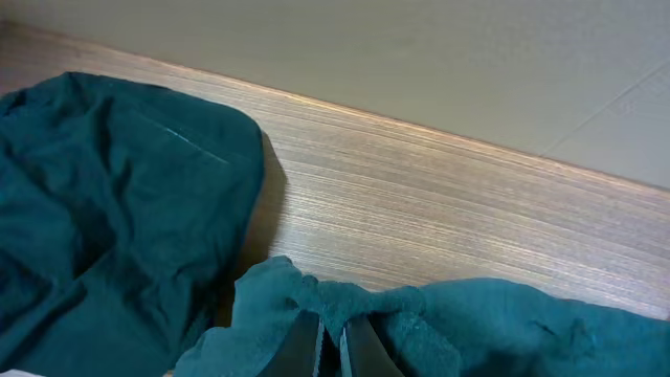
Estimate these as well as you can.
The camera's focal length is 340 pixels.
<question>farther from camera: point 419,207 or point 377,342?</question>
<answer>point 419,207</answer>
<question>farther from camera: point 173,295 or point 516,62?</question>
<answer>point 516,62</answer>
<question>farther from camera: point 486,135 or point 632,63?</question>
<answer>point 486,135</answer>
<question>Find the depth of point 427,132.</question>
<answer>around 18.9 inches</answer>
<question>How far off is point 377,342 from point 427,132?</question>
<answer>around 17.5 inches</answer>
